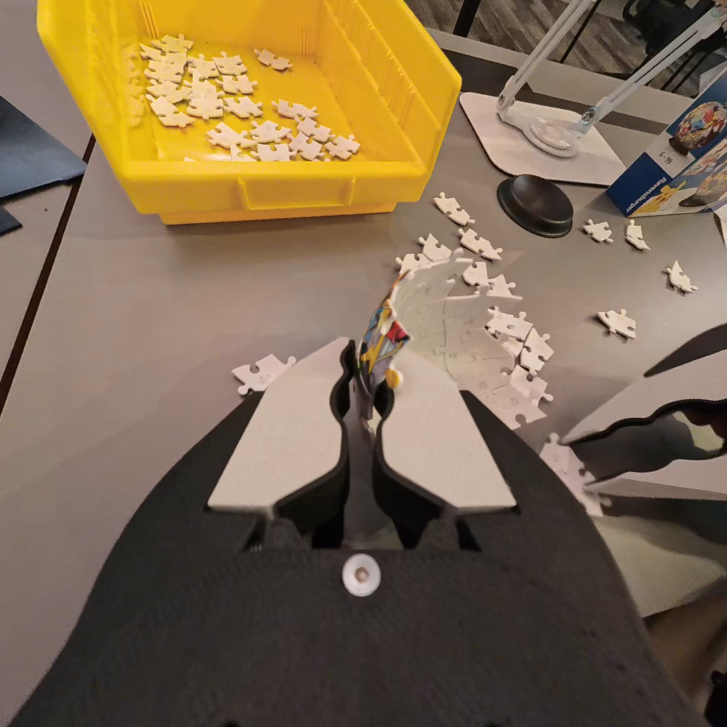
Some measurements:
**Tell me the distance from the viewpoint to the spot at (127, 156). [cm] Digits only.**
17.7

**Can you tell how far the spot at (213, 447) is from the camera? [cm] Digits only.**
7.6

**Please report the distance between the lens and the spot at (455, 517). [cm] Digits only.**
6.2

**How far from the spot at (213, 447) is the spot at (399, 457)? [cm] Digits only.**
4.6

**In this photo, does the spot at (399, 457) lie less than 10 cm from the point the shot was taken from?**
yes

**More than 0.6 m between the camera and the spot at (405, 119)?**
no

